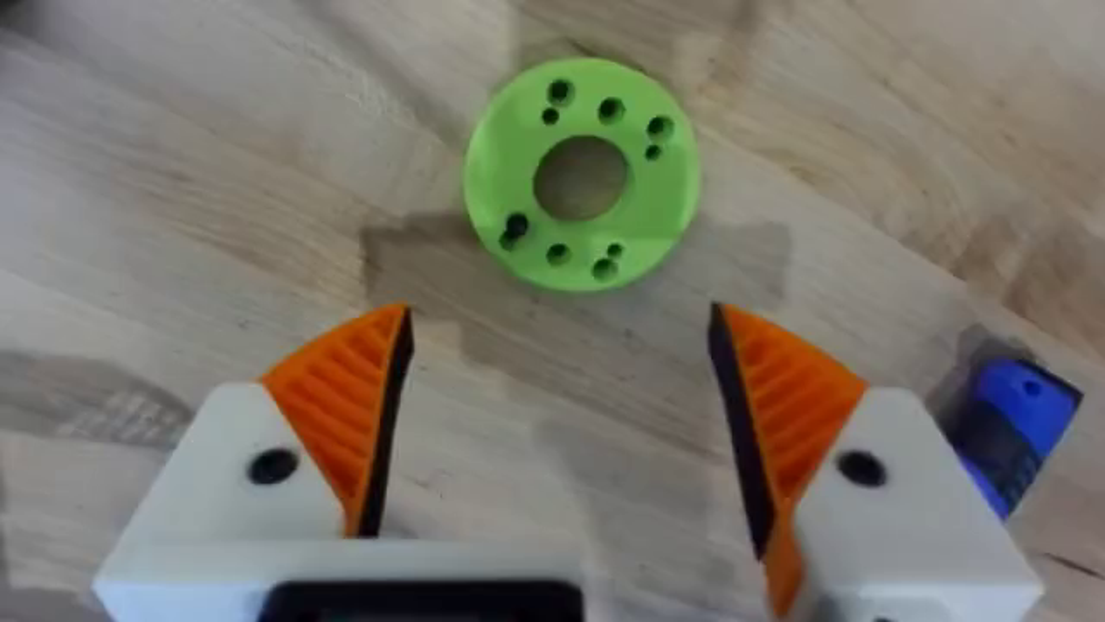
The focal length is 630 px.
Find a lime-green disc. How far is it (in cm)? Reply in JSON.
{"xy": [574, 97], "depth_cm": 22.2}
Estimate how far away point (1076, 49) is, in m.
0.249
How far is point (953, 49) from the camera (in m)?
0.245
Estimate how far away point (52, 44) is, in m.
0.217
